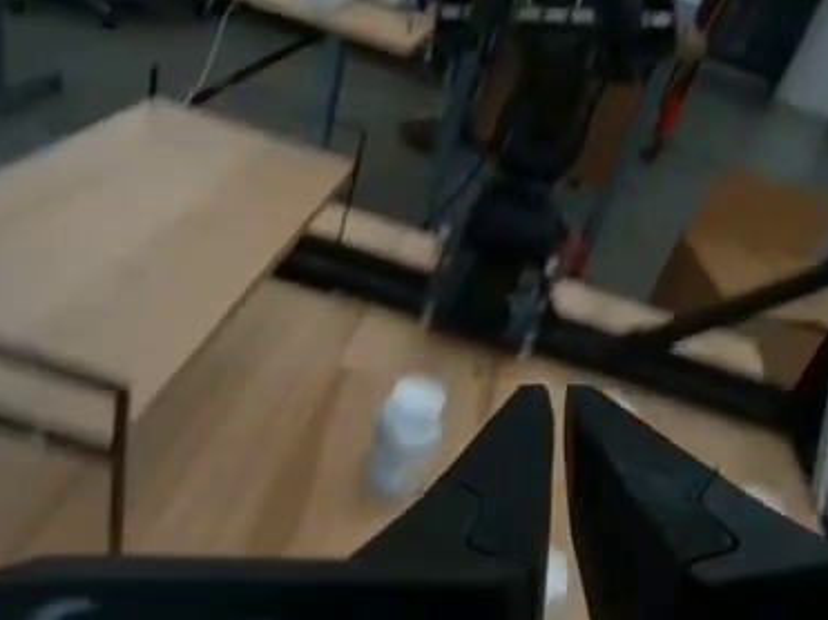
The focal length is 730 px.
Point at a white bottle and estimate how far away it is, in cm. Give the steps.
Location: (407, 433)
Endpoints: (397, 496), (416, 375)
Apparent span = sqrt((416 - 397)**2 + (496 - 375)**2) = 122 px
Actual span ~ 9.4 cm
Distance from the camera = focal length * actual span / apparent span = 730 * 9.4 / 122 = 56.2 cm
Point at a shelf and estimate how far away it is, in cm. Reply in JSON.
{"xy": [72, 248], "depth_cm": 44.2}
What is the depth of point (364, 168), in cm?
317.7
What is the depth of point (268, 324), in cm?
68.4
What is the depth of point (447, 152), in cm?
272.8
